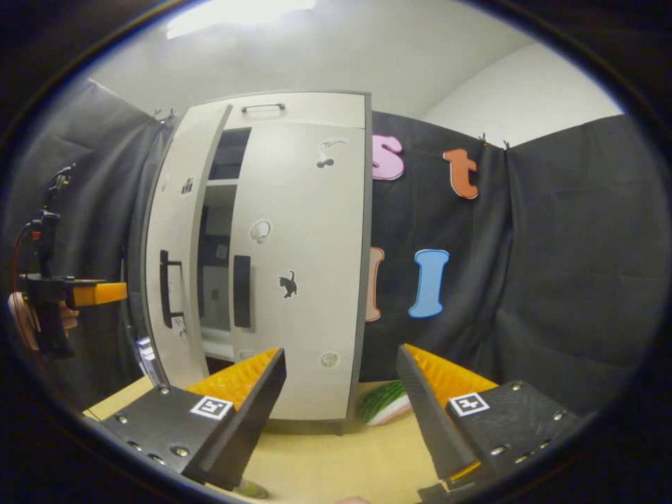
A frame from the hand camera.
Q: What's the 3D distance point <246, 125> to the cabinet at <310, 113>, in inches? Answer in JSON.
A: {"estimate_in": 6.2}
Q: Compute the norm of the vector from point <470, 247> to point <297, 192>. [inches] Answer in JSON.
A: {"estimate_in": 30.5}
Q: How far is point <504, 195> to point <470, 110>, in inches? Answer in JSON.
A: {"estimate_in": 38.4}
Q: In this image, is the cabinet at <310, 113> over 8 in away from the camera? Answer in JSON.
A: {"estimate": true}
